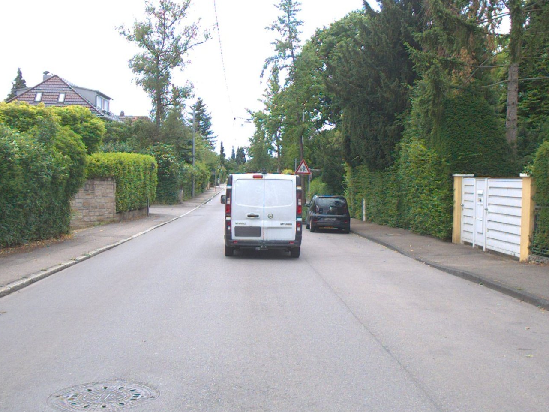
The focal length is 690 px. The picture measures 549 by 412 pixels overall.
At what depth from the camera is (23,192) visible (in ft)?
53.7

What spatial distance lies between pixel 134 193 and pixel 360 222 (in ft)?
36.0

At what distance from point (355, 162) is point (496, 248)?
19.1m

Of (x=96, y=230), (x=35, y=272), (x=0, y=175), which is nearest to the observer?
(x=35, y=272)

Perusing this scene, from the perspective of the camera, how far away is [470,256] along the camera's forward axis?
17078mm

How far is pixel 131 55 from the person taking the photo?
51900 mm

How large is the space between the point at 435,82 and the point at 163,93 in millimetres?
38376

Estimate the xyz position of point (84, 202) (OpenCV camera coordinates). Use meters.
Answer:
(-7.98, -0.15, 28.94)

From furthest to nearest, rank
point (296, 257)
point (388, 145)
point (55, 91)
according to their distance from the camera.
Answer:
point (55, 91) → point (388, 145) → point (296, 257)

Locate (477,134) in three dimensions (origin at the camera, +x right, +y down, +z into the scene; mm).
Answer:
(6094, -2032, 20845)

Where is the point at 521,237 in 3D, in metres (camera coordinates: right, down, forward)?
(5.87, 0.71, 16.53)

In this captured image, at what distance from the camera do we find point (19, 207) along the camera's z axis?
16.4 m

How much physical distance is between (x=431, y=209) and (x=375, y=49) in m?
8.71

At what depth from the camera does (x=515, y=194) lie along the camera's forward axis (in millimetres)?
17078

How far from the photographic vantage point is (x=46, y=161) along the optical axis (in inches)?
688

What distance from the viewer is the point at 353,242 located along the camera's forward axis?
22224 millimetres

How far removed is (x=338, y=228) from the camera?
2955cm

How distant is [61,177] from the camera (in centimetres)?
1873

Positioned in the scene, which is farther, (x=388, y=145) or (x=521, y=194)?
(x=388, y=145)

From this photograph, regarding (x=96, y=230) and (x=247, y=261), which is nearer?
(x=247, y=261)

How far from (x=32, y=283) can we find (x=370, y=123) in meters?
20.1

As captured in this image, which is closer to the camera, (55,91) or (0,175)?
(0,175)

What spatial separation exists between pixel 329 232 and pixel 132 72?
30590 mm
